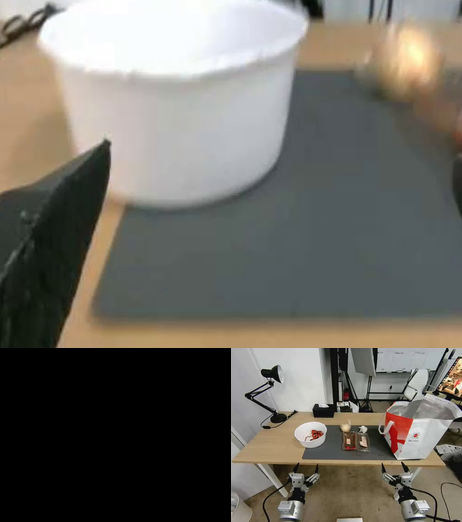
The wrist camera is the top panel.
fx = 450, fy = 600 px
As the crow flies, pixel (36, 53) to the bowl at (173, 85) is 47 centimeters.
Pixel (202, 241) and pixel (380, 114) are 27 centimeters apart.
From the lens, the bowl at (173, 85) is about 31 centimeters away.
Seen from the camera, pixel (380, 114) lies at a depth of 50 centimeters.
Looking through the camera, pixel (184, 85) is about 31 centimeters away.
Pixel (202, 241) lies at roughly 33 centimeters from the camera.
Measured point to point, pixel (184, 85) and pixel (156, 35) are 21 centimeters apart.
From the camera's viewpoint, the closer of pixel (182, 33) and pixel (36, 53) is pixel (182, 33).
